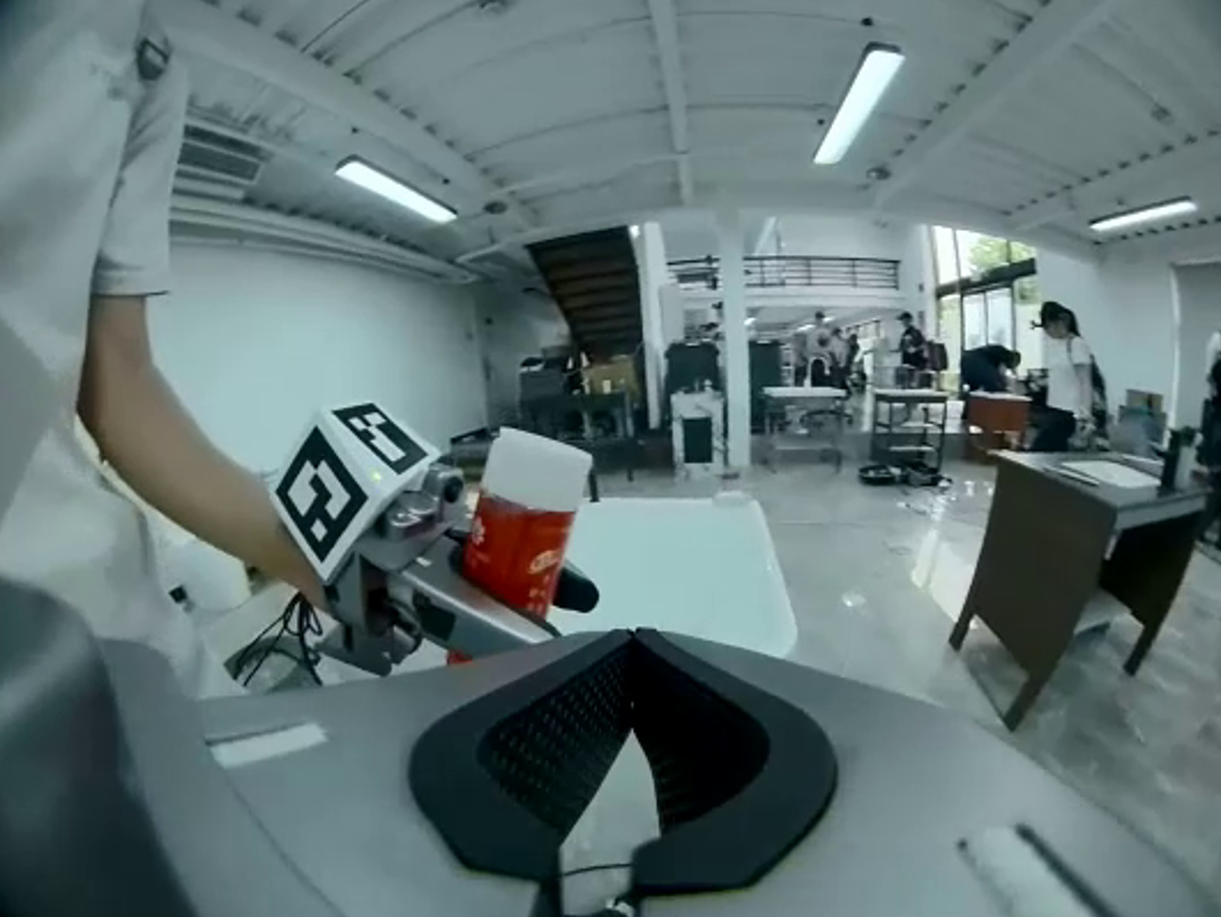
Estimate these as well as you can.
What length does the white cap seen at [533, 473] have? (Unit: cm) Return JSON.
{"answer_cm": 5}
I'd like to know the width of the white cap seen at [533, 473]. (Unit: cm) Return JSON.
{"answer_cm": 3}
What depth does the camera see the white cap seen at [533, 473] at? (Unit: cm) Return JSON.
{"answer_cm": 17}
